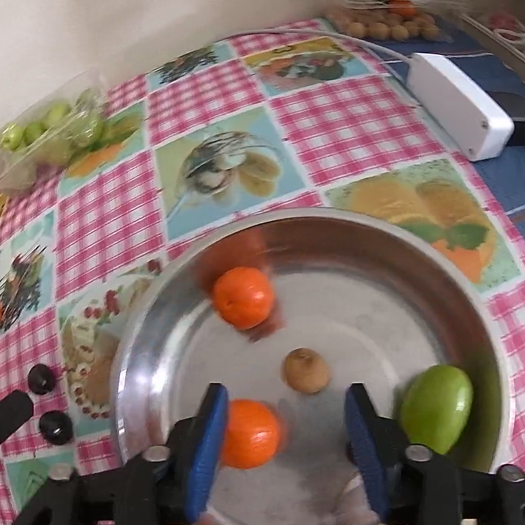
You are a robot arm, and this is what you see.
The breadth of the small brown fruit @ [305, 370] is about 2.8 cm.
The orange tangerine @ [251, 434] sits 15.7 cm from the camera.
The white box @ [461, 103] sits 19.9 cm from the camera.
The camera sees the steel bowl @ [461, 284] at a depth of 16.4 cm.
